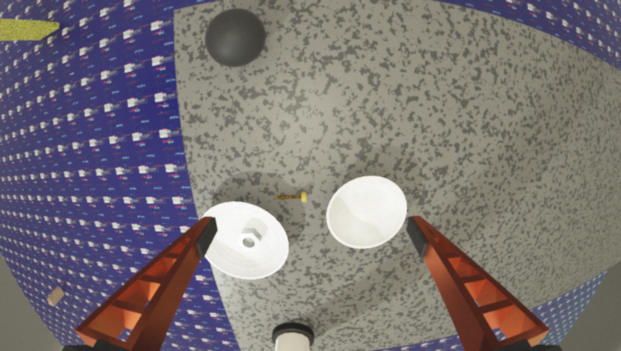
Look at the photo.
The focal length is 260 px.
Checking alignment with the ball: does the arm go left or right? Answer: left
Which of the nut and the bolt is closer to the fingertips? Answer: the bolt
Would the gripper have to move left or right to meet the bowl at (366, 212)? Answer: right
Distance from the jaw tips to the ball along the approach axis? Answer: ~17.0 centimetres
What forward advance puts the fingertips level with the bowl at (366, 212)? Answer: ~22.8 centimetres
